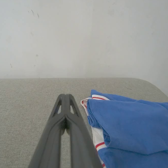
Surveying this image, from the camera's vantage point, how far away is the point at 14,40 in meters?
0.481

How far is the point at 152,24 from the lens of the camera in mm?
514

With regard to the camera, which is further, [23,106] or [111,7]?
[111,7]

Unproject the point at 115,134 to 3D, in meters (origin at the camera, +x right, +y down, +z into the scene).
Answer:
(0.052, 0.084, 0.210)

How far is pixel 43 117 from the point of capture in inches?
10.23

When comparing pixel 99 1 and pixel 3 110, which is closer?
pixel 3 110

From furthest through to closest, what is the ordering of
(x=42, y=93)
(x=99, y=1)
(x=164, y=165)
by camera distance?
(x=99, y=1) > (x=42, y=93) > (x=164, y=165)

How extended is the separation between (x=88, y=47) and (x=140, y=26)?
20.7 cm

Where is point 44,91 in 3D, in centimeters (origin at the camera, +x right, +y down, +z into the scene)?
(-11.4, 2.2, 34.9)

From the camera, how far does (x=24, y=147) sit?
0.647 ft

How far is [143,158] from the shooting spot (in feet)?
0.694

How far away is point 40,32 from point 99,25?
0.226 metres

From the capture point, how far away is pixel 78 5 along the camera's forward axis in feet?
1.486

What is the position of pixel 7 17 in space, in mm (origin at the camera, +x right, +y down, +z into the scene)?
(-282, -246, 438)

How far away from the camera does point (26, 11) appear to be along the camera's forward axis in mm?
438

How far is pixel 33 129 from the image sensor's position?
0.229 m

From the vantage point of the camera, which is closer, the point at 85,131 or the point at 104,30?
the point at 85,131

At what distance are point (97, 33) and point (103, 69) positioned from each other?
15.3 centimetres

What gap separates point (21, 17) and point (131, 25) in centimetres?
41.1

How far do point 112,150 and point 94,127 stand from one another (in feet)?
0.160

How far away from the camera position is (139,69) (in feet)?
1.982

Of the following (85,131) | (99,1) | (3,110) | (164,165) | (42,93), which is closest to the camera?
(85,131)

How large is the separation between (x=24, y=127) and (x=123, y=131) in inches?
7.35
